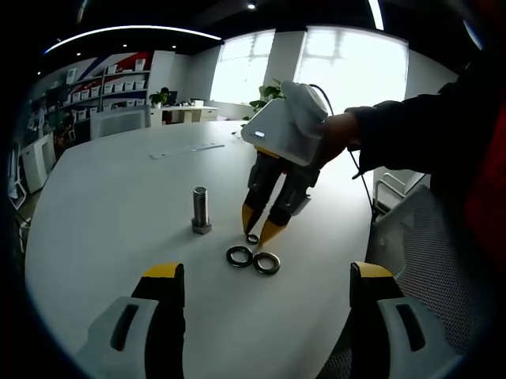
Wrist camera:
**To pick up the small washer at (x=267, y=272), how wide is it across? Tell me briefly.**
0.03 metres, roughly.

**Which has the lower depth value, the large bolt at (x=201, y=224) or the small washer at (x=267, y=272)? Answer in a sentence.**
The small washer is closest.

